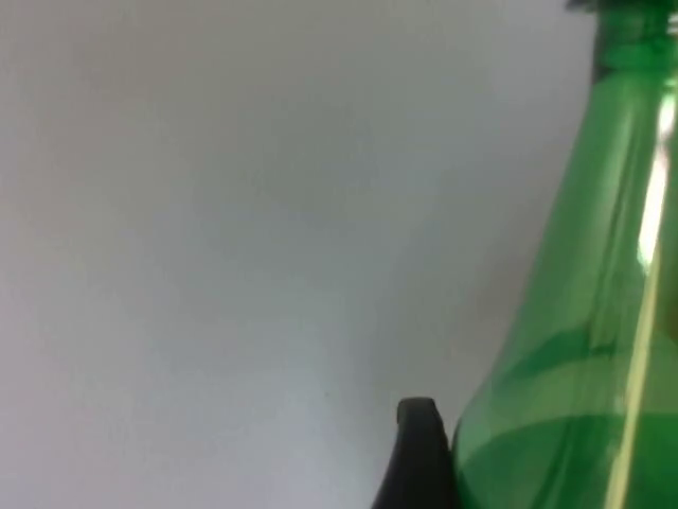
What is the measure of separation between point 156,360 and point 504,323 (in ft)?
0.29

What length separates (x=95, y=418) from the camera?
163 mm

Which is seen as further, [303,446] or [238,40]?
[303,446]

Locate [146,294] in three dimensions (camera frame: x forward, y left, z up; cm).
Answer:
(15.8, 4.8, -0.7)

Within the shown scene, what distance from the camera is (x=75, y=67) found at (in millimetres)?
145

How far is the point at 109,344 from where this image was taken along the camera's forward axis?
0.16 metres

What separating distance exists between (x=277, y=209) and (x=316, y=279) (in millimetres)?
20

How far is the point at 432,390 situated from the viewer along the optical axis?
0.563ft

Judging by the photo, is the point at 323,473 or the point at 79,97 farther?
the point at 323,473

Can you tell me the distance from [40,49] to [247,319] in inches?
3.00

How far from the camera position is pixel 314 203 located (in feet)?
0.52

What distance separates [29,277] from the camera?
0.15 metres

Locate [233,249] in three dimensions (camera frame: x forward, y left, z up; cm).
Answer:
(15.8, 2.7, 0.4)

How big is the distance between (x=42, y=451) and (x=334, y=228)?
91mm

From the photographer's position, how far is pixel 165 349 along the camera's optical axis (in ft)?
0.53

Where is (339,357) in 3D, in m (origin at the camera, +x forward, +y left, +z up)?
(0.167, 0.001, -0.024)

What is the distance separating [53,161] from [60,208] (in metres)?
0.01

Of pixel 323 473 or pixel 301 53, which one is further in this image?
pixel 323 473

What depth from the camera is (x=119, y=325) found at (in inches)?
6.24

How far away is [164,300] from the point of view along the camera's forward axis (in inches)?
6.24

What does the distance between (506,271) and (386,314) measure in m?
0.03
